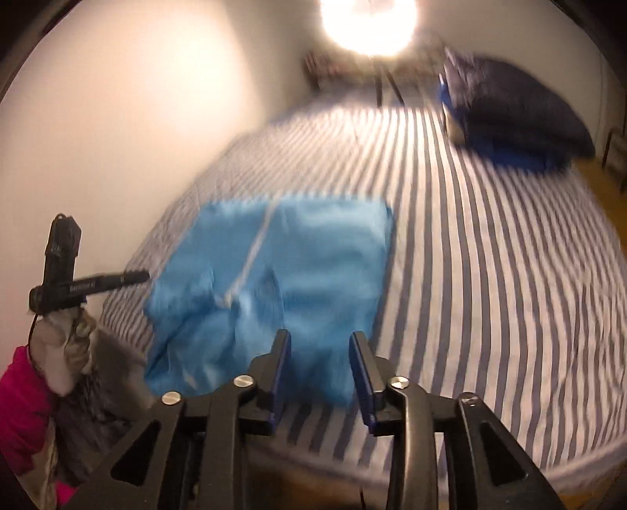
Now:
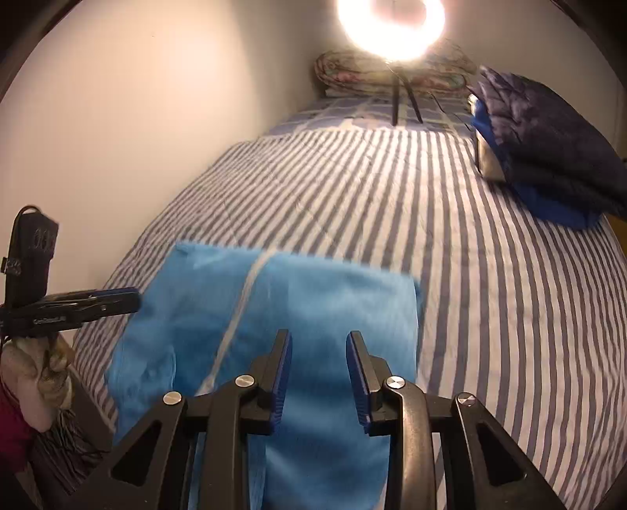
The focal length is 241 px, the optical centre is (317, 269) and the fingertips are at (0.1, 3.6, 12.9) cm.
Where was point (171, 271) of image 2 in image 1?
[203, 223]
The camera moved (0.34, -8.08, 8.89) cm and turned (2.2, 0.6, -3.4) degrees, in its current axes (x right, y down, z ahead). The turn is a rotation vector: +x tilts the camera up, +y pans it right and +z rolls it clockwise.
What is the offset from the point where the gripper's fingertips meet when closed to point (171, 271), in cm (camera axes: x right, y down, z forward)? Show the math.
Same point in image 1: (203, 223)
Lens distortion: too large to triangulate
Depth: about 24.5 cm
Right of the camera: about -17.0 cm
Down from the camera: about 0.2 cm
Offset = (right, down, depth) - fingertips = (-17.0, 0.2, 24.5) - (0.1, 3.6, 12.9) = (-17.1, -3.4, 11.6) cm
If I closed now, would that point be between the fingertips? no
